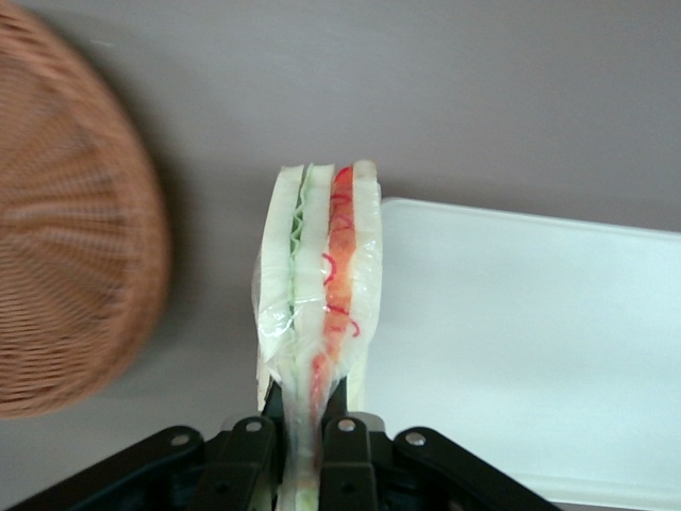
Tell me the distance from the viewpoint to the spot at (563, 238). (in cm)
31.4 centimeters
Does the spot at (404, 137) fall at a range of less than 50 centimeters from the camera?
Yes
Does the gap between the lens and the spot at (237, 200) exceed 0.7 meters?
No
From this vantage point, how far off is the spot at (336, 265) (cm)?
14.9 centimeters
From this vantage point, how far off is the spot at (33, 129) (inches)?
10.9 inches
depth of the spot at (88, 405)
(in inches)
14.2 inches
